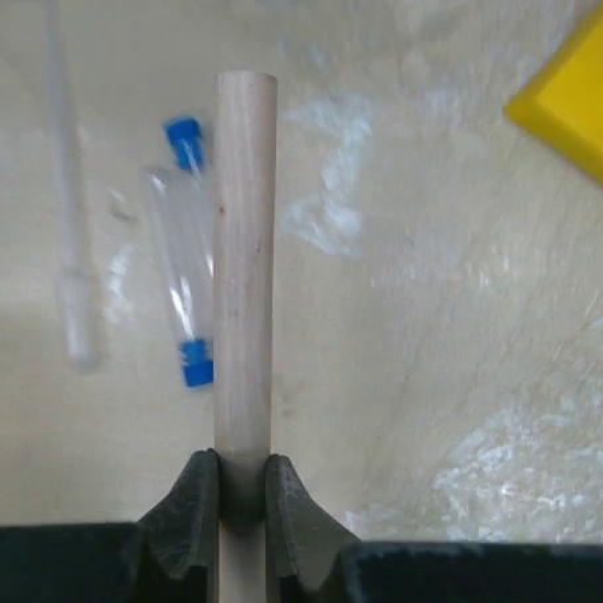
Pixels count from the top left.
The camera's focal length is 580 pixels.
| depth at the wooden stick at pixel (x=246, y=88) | 11.8 centimeters |
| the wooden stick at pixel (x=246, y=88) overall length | 9.8 centimeters |
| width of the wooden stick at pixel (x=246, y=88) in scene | 1.2 centimeters |
